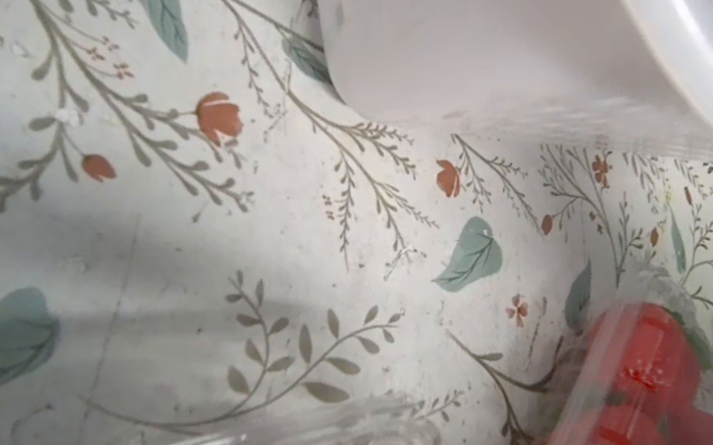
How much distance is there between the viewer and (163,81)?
0.461ft

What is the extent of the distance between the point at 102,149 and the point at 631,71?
0.338 ft

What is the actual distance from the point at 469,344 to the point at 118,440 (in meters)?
0.103

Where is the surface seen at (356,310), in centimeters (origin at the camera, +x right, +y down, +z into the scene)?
(0.1, 2.2, 15.9)

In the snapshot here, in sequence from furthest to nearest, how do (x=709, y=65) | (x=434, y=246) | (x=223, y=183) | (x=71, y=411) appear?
(x=434, y=246) > (x=223, y=183) > (x=71, y=411) > (x=709, y=65)

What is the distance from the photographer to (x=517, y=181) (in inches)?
8.38

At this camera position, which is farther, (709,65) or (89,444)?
(89,444)

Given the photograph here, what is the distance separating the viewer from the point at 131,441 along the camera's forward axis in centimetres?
12.1

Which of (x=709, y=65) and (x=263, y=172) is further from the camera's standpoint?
(x=263, y=172)

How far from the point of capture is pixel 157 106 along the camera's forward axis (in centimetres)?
13.9

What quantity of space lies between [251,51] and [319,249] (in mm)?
50

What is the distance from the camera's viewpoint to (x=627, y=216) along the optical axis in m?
0.256

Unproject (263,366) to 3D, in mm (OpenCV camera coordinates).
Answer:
(-21, 32, 141)

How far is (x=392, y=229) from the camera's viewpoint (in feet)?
0.567

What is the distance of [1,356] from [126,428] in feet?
0.084

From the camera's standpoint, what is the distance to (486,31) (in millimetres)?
106

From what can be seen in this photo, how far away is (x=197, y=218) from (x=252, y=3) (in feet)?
0.187

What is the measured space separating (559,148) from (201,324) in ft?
0.522

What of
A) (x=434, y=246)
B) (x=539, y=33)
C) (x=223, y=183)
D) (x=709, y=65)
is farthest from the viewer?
(x=434, y=246)

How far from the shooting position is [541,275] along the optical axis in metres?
0.210

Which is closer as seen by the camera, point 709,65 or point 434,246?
point 709,65

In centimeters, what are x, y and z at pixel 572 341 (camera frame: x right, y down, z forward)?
(8.1, 4.2, 21.4)

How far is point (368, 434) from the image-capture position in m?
0.154
